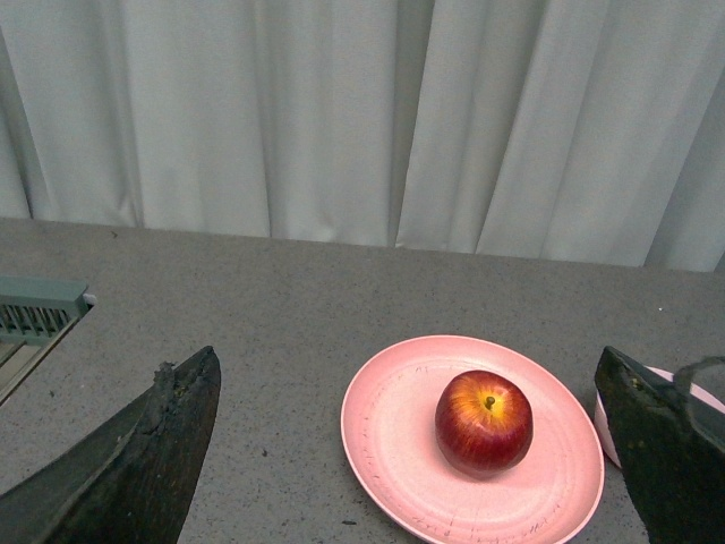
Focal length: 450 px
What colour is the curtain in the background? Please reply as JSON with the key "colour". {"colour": "light grey"}
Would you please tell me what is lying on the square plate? The plate is actually round, and there is an apple on it.
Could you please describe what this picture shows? A red apple sits on a pink plate on a speckled grey surface, with a pale curtain behind it and dark gripper fingers reaching in from both sides.
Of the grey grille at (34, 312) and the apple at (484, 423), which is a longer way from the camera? It would be the grey grille.
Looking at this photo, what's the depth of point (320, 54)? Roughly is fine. 572 millimeters.
